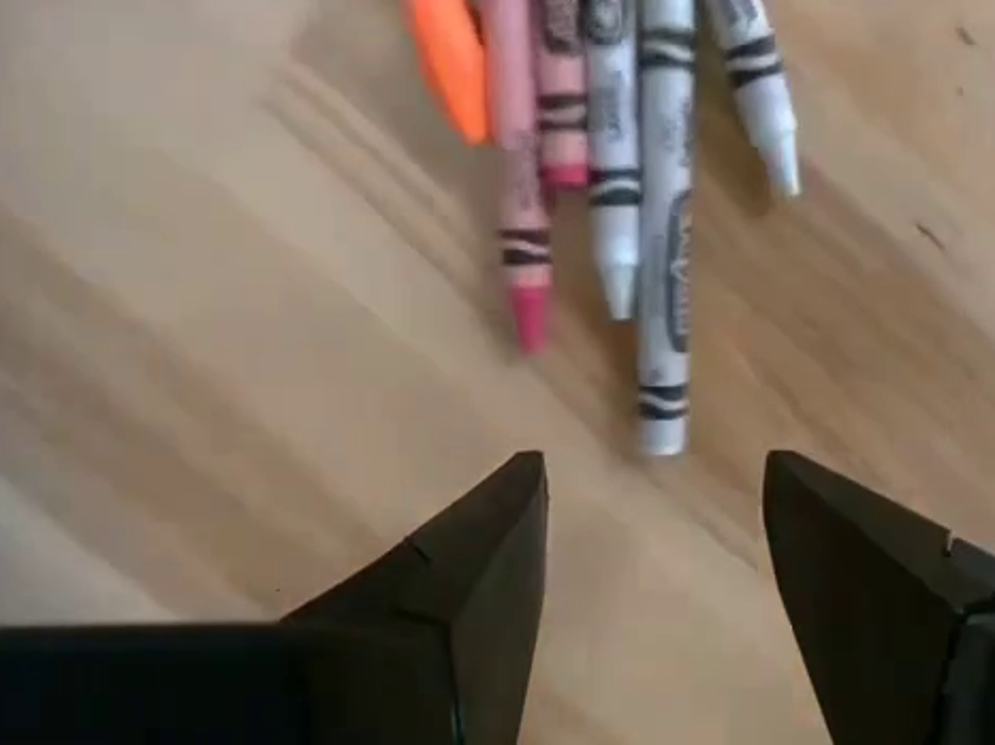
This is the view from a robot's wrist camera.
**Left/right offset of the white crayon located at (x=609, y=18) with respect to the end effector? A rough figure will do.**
Left 9 millimeters.

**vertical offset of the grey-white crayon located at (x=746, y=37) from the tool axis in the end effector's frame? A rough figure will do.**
Up 66 millimeters.

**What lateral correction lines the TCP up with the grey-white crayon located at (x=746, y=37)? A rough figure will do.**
Right 14 millimeters.

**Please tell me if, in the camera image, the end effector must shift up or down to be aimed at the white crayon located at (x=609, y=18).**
Up.

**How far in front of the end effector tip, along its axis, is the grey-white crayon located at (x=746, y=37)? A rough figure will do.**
32 millimeters.

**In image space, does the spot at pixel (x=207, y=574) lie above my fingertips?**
No.

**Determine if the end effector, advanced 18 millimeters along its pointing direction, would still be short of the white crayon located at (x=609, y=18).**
Yes.

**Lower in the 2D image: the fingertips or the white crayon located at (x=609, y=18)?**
The fingertips.

